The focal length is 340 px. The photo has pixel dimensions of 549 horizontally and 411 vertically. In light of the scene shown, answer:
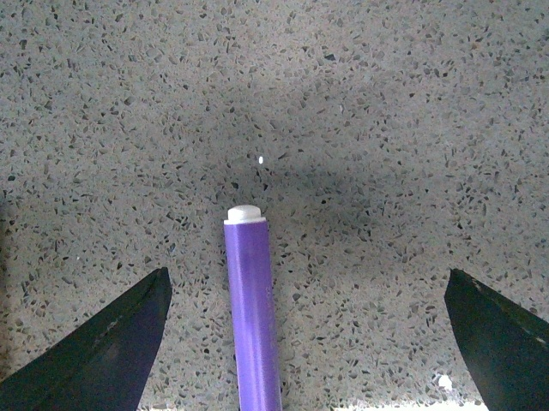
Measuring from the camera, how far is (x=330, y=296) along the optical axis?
13.5 cm

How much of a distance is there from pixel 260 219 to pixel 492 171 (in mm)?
95

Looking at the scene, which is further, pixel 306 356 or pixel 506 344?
pixel 306 356

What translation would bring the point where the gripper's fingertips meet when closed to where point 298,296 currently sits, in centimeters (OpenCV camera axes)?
(0.0, 1.3, 3.3)

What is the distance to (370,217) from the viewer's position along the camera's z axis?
0.444ft

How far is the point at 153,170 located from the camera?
135 mm

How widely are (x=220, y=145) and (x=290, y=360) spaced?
8.9 cm

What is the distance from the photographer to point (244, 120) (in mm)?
135

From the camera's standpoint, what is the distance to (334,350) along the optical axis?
0.439 feet

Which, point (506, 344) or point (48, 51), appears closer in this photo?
point (506, 344)

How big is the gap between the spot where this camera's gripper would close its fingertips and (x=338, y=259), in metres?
0.037

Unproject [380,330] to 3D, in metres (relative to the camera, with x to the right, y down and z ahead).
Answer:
(0.042, 0.047, 0.134)

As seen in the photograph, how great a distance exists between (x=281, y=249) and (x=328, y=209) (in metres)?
0.024

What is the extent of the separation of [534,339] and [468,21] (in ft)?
0.411

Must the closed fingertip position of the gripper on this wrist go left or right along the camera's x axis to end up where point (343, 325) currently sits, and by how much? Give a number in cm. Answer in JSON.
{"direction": "right", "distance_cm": 1.8}

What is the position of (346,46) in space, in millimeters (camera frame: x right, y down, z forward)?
(29, -66, 136)

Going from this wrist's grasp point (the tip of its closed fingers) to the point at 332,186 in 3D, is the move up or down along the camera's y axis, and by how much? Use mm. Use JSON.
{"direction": "up", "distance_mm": 31}

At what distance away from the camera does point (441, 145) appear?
136 millimetres

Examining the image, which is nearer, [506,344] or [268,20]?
[506,344]

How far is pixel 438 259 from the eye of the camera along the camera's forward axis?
13.5cm

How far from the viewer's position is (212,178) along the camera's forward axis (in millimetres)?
135

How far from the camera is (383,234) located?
0.443 feet

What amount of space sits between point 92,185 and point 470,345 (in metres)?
0.139

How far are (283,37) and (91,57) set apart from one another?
77 mm

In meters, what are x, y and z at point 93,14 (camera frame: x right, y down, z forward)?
(-0.073, -0.079, 0.137)
